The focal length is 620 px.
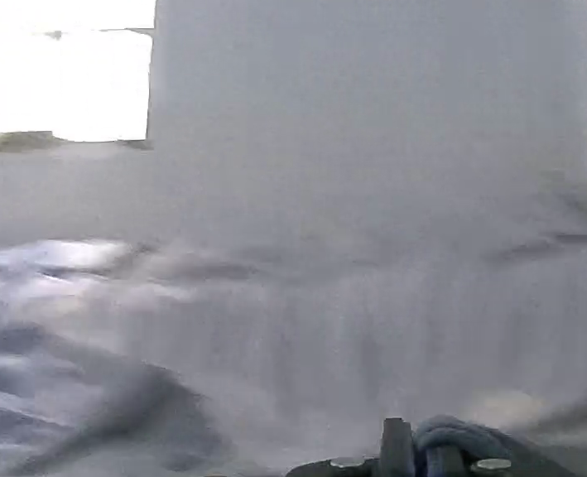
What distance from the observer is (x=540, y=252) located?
1.13 meters

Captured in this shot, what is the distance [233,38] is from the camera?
147.0cm

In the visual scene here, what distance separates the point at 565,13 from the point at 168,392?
1558 millimetres

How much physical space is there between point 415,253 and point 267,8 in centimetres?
74.6

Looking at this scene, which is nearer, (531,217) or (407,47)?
(531,217)

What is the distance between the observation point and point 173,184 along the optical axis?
4.681 ft

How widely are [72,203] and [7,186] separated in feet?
0.56

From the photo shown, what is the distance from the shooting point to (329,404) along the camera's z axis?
0.83 metres

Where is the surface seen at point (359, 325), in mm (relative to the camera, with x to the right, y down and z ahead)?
(102, 135, 955)

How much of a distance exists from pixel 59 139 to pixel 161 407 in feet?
3.25

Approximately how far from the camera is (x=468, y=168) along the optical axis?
1555 millimetres

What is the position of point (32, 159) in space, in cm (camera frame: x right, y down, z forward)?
(-62.4, -19.1, 137.0)

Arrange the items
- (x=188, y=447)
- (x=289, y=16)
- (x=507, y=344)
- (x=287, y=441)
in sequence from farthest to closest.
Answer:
(x=289, y=16)
(x=507, y=344)
(x=287, y=441)
(x=188, y=447)

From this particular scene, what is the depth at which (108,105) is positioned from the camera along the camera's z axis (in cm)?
151.9

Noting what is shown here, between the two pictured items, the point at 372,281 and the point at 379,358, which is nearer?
the point at 379,358

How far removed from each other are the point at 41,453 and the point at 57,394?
0.19 meters

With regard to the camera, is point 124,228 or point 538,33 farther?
point 538,33

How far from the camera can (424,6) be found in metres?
1.56

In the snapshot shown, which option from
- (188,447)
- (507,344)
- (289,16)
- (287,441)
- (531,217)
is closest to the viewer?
(188,447)

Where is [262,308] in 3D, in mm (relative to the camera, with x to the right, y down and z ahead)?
(-51, 110, 982)

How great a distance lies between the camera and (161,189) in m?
1.42

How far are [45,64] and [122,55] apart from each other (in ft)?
0.69

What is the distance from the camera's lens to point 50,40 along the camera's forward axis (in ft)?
4.91
